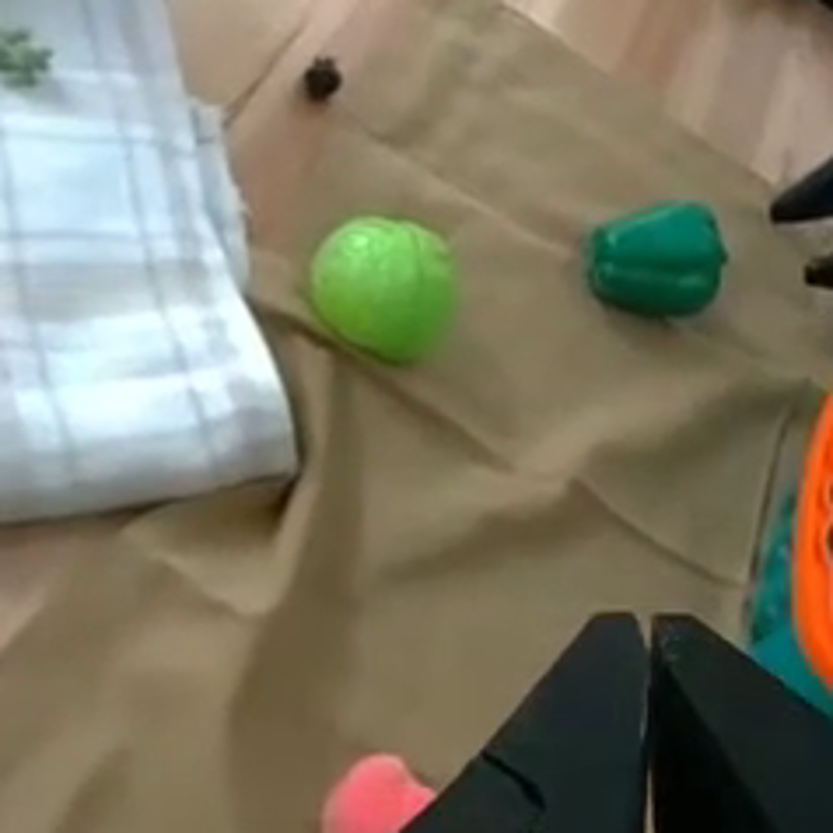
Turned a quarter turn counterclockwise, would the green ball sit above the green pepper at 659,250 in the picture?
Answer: no
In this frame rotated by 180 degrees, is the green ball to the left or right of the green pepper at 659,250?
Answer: right
